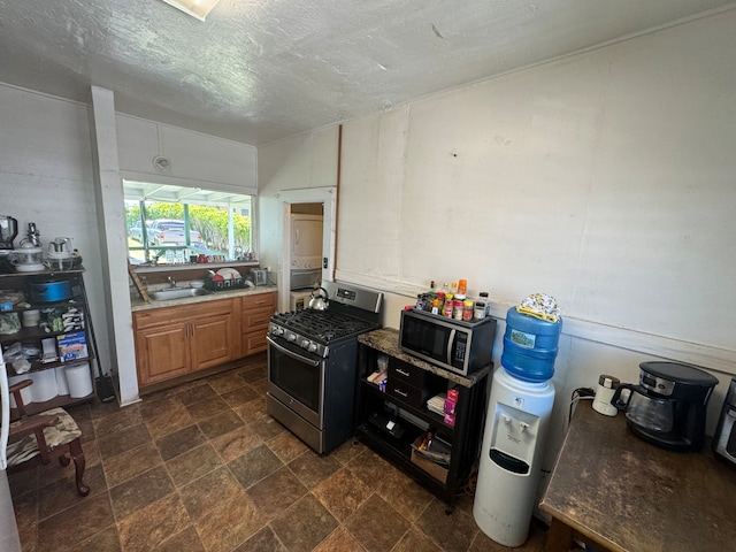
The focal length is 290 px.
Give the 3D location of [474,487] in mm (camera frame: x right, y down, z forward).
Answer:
(693, 1376, 1899)

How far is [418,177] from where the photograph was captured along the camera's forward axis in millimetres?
2172

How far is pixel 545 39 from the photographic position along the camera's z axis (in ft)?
4.59

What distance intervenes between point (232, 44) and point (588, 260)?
2.18 m

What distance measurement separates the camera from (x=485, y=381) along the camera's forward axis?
1.84m

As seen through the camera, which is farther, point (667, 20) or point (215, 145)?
point (215, 145)

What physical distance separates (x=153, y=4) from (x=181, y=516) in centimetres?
256

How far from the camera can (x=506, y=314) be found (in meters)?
1.68

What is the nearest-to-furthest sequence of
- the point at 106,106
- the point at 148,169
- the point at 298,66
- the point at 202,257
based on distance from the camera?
the point at 298,66 → the point at 106,106 → the point at 148,169 → the point at 202,257

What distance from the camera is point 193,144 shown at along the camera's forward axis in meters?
3.15

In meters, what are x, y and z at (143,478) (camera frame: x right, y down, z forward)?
(-1.43, 1.29, 1.86)

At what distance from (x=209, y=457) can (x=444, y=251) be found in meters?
2.21

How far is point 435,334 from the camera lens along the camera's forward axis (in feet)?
5.78

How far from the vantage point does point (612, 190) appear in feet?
4.73

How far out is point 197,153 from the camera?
3.19 meters

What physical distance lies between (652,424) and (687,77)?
1.48 m

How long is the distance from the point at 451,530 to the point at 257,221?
359 centimetres

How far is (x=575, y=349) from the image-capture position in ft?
5.21

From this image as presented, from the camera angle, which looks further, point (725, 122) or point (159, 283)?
point (159, 283)

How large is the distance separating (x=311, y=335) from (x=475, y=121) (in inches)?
71.1

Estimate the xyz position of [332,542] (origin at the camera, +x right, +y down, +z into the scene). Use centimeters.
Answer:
(-19, 141, 154)

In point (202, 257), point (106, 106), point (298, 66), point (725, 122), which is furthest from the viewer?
point (202, 257)

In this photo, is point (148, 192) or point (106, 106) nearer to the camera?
point (106, 106)
